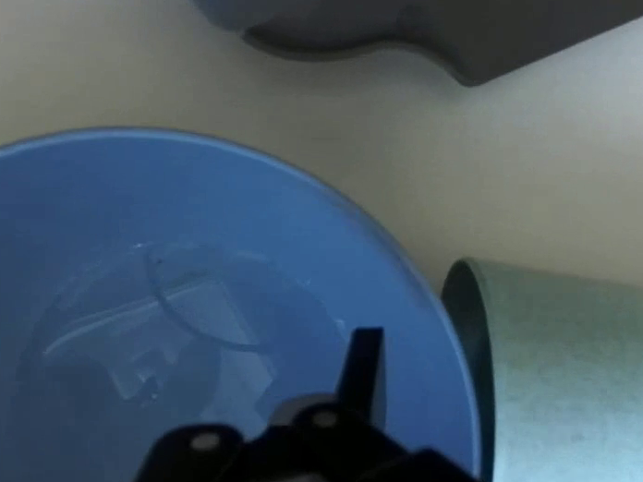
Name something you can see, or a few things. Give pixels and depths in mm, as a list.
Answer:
- blue bowl (115,186): 199 mm

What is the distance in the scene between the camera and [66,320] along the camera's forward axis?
23.2cm

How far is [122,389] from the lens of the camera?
23.4cm

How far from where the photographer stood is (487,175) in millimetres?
239

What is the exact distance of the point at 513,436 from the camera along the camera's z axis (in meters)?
0.154

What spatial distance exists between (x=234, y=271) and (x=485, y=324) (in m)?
0.094

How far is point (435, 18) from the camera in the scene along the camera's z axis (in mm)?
214

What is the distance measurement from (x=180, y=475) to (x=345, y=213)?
0.084 metres

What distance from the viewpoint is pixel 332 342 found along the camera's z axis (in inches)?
8.89

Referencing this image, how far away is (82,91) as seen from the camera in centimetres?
24.0

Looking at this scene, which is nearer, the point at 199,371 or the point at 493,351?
the point at 493,351

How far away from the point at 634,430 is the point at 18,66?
21.8 cm

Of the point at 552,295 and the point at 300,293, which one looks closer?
the point at 552,295

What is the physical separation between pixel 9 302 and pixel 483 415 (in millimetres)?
145

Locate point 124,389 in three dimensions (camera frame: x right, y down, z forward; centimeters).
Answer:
(-6.4, 4.9, 23.4)

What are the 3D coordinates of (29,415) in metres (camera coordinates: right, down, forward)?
(-0.091, 0.056, 0.231)

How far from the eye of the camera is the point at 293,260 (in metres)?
0.214

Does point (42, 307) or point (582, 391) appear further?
point (42, 307)
